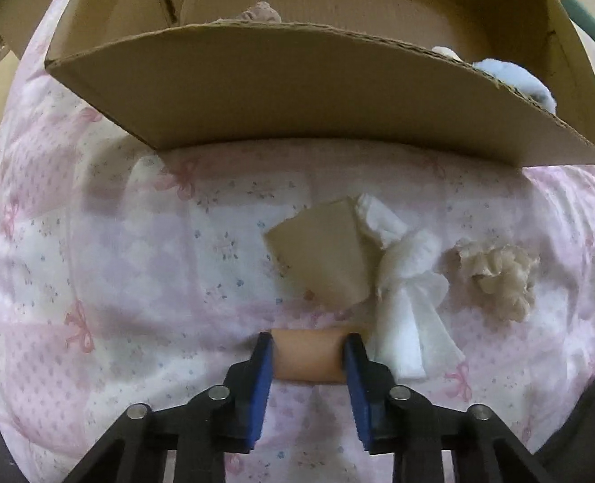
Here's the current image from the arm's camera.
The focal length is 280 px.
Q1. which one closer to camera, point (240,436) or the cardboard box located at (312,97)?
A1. point (240,436)

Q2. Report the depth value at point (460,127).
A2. about 10.1cm

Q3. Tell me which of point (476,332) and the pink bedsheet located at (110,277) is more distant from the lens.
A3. point (476,332)

